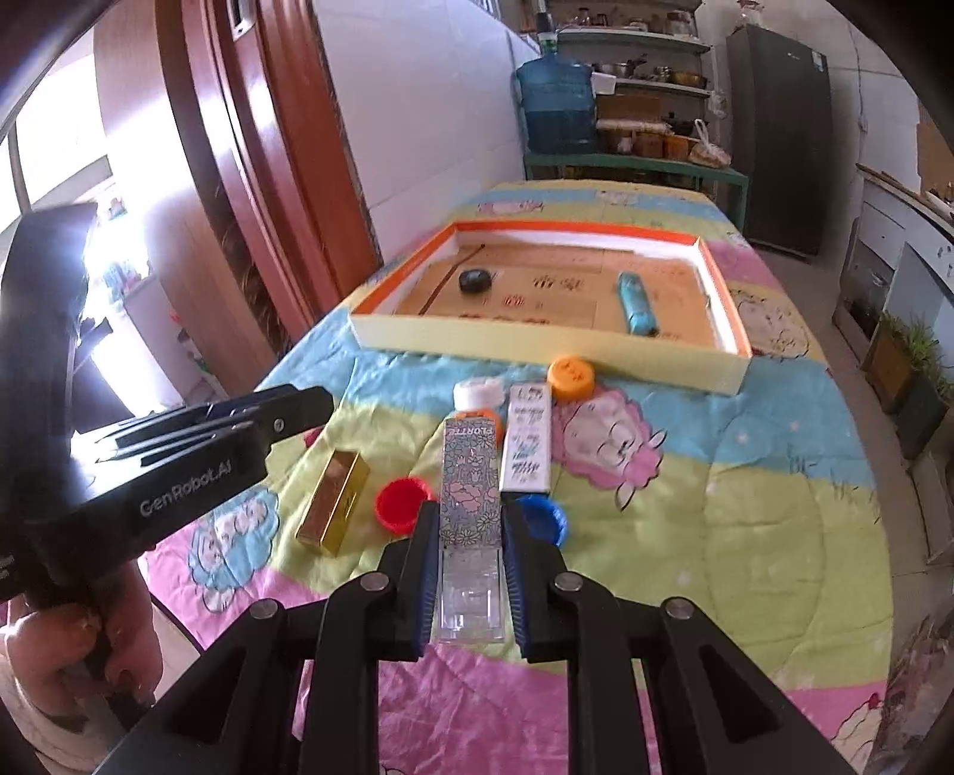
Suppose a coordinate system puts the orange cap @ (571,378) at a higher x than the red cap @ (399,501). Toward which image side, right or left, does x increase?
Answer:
right
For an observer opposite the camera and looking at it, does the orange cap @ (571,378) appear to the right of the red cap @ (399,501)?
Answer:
no
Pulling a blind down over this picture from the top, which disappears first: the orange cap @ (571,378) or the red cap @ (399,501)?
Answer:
the orange cap
